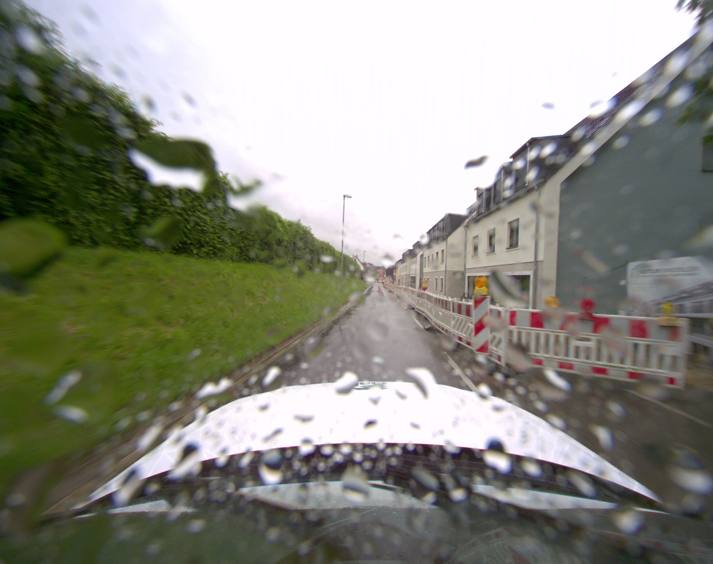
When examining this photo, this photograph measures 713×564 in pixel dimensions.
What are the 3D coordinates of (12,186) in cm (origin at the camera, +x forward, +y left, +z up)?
(462, 605, 160)

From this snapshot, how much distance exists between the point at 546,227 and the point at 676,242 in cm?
521

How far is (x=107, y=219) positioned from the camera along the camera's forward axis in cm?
608

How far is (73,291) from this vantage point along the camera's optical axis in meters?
3.81

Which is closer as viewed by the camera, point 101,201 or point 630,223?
point 101,201

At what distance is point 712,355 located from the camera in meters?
4.45

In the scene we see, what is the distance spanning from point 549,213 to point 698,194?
596 cm

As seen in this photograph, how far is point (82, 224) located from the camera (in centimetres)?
564

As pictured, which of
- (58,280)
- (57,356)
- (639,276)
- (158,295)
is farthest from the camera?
(639,276)

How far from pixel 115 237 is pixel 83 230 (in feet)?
2.89

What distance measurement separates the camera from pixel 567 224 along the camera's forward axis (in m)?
10.8

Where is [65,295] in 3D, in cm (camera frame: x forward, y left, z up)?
(366, 406, -20)

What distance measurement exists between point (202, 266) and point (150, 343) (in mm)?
3707

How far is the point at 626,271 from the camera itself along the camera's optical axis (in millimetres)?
6273

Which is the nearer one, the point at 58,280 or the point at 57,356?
the point at 57,356

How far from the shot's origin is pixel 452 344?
507 centimetres

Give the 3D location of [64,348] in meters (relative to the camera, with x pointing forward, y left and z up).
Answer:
(2.95, 3.28, -0.74)

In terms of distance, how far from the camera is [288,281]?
11972mm

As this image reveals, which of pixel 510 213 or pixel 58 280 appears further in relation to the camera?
pixel 510 213

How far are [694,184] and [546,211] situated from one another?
5.90 m

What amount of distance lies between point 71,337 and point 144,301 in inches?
58.4

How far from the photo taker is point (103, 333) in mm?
3445

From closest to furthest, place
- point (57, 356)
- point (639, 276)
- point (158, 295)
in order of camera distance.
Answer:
point (57, 356)
point (158, 295)
point (639, 276)
